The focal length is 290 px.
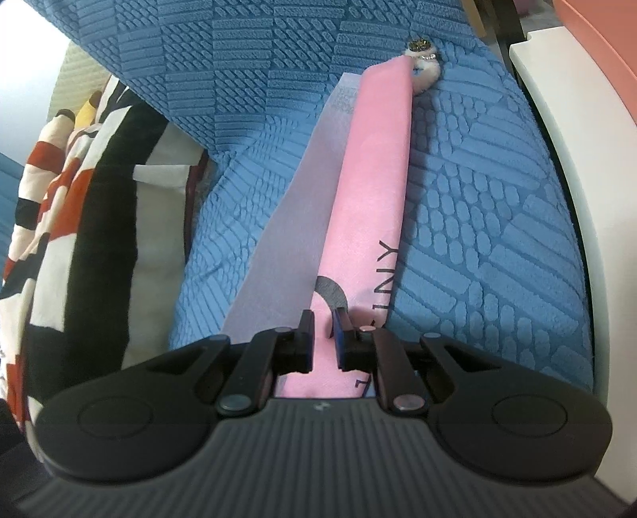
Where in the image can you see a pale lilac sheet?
(279, 223)

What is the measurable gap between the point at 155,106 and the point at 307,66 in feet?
0.629

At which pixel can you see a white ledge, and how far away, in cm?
(573, 167), 12.0 cm

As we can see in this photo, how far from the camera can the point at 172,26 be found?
8.03 inches

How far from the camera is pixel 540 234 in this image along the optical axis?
120mm

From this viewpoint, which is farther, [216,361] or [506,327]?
[506,327]

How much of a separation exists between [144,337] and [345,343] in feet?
0.940

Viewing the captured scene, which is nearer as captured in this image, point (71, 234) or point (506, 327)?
point (506, 327)

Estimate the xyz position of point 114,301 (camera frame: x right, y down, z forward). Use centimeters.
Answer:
(-22.5, 5.7, 25.9)

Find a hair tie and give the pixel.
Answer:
(424,66)

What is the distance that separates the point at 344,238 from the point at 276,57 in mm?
205

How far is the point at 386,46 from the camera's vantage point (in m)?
0.217

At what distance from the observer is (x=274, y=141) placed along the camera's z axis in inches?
12.18

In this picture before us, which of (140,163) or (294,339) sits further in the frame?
(140,163)

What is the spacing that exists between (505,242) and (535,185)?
3.9 centimetres

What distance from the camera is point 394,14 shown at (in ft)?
0.619

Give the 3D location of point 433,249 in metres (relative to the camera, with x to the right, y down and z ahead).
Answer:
(0.060, 0.001, 0.155)

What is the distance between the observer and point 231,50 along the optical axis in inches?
9.34

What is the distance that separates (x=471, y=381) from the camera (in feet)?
0.197

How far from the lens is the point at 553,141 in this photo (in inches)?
5.52

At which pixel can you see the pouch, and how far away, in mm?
(370,191), 173 mm
